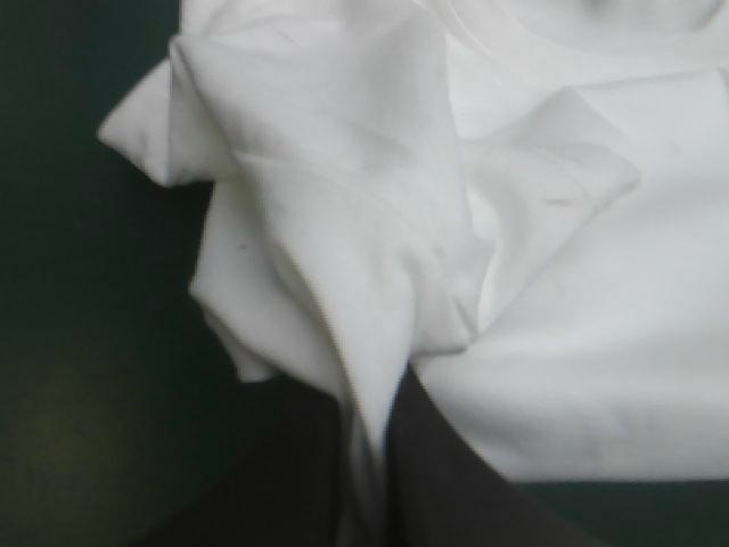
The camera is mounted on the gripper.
The Euclidean distance from the surface at (273, 475) to the surface at (139, 340) measures 18.9 cm.
The surface at (281, 496) appears at a camera distance of 6.8 cm.
Between the surface at (417, 460) and the surface at (402, 358), the more distant from the lens is the surface at (402, 358).
Of the surface at (165, 492) and the surface at (273, 475), the camera is closer to the surface at (273, 475).
The range from the camera to the surface at (139, 340) is 24.2 cm.
The distance from the surface at (43, 229) to the surface at (417, 460) is 22.4 cm.
The vector from the surface at (402, 358) to the surface at (281, 496) has a length of 4.4 cm.
The surface at (43, 229) is at a depth of 24.5 cm.
